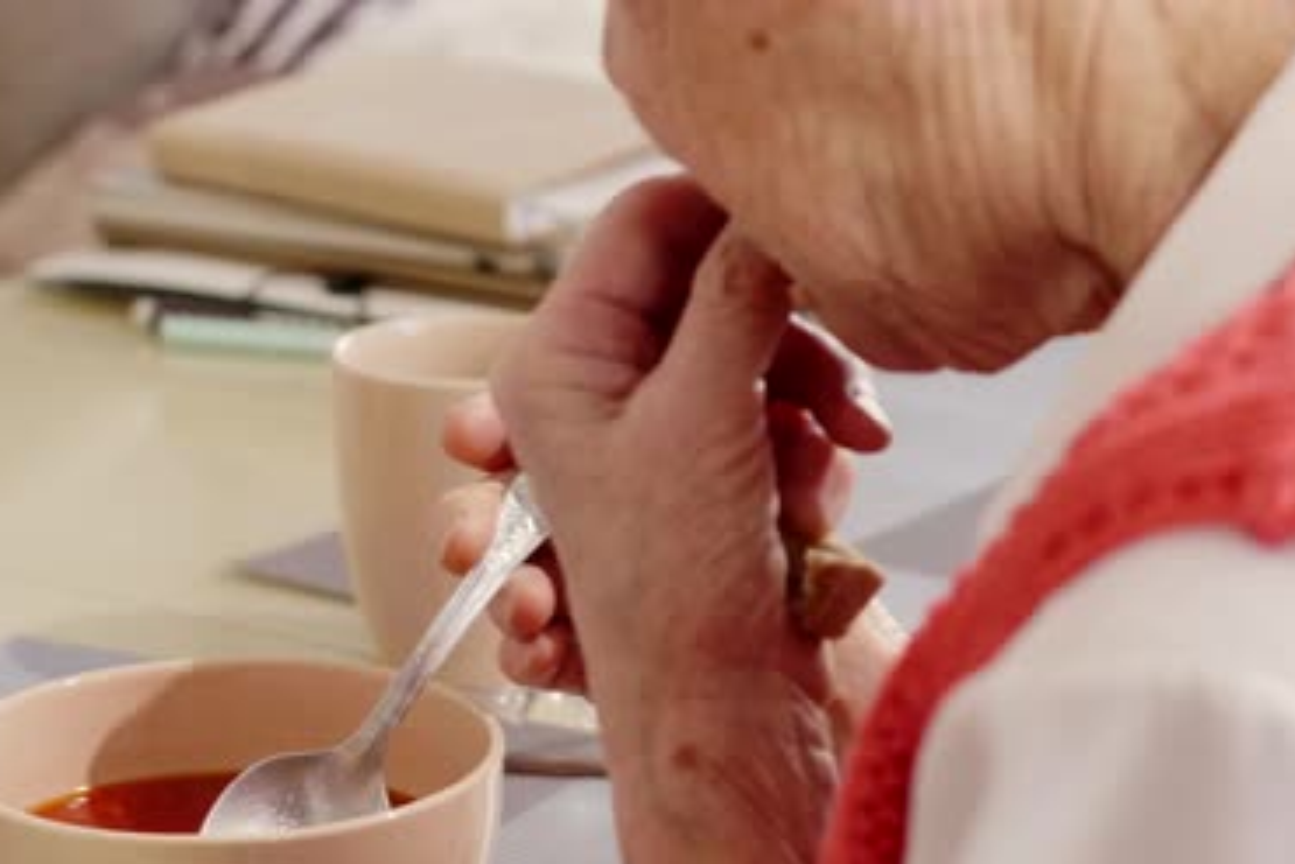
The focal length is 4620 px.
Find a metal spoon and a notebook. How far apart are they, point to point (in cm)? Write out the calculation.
Metal spoon: pixel (365, 746), depth ≈ 114.7 cm
Notebook: pixel (414, 145), depth ≈ 181.0 cm
Gap in the image plane ≈ 21.5 cm
Depth gap = 181.0 − 114.7 = 66.3 cm
Total distance = √(gap in the image plane² + depth gap²) = √(21.5² + 66.3²) = 69.7 cm
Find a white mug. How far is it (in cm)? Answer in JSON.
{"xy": [411, 473], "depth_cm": 133.8}
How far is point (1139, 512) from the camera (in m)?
0.849
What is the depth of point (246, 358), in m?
1.716
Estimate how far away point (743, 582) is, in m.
1.131
